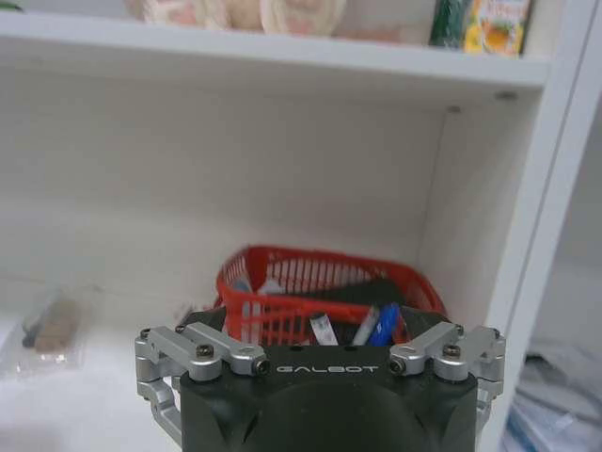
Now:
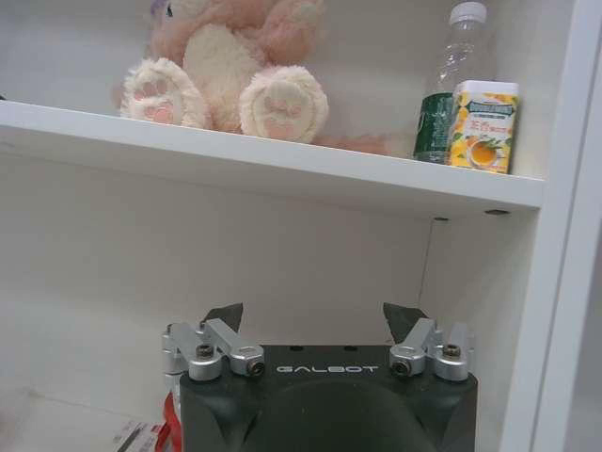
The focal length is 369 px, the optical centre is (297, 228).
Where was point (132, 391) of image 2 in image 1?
[177, 281]
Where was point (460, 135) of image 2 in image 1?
[475, 19]
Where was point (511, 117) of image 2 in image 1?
out of view
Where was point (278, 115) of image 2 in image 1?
[298, 10]
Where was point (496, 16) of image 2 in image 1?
out of view
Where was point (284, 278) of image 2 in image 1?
[304, 175]
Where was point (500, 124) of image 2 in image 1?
[515, 4]
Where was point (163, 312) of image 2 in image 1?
[196, 212]
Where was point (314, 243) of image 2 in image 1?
[331, 141]
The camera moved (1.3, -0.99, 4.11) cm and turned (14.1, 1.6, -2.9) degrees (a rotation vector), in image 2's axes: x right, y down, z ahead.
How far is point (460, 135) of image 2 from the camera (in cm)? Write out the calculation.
Same point in image 1: (475, 19)
Lens distortion: small
With the camera's turn undone = (475, 19) rotated by (-14.1, -1.6, 2.9) degrees = (453, 136)
Parallax in x = 453 − 460 = -7 px, too small to triangulate
Estimated depth ≈ 28.1 cm
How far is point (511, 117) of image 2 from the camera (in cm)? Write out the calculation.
Same point in image 1: out of view, so can't triangulate
Estimated depth ≈ 27.4 cm
